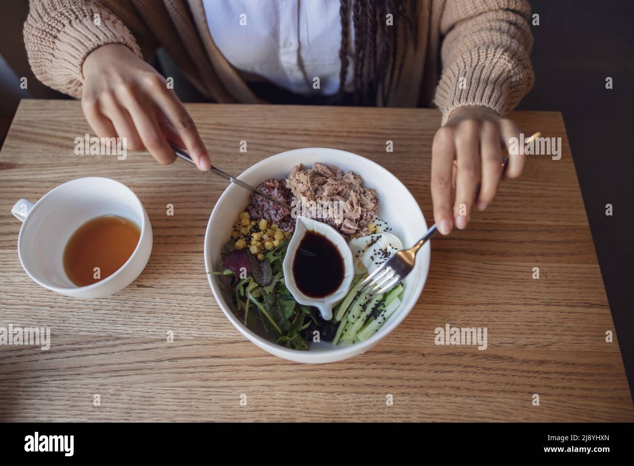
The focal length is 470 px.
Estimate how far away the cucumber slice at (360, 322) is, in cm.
41.9
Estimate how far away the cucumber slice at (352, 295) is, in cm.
42.9
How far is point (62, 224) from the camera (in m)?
0.436
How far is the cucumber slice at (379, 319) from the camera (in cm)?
41.7
